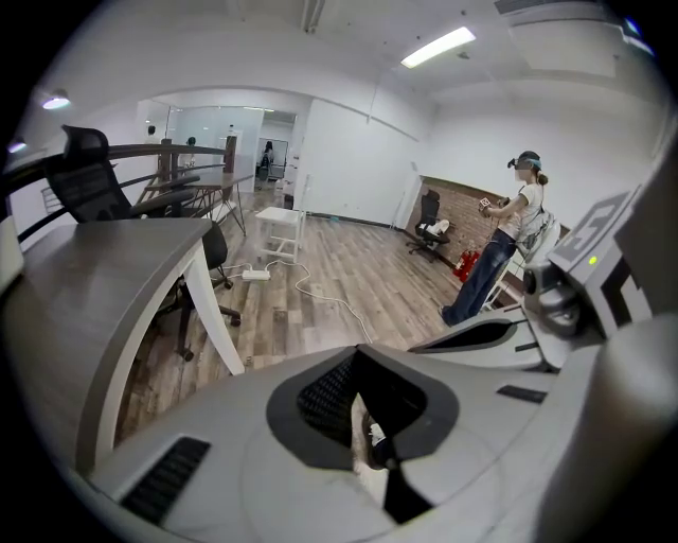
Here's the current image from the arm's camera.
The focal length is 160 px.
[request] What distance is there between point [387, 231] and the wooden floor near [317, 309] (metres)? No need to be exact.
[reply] 2.8 m
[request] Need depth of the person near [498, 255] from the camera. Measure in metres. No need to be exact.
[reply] 1.0 m
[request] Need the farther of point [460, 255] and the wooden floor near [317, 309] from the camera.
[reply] point [460, 255]
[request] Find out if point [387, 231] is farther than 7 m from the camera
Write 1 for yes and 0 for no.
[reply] 0
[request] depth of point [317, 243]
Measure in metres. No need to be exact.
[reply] 2.0 m
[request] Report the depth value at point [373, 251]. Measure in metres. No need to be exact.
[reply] 2.3 m
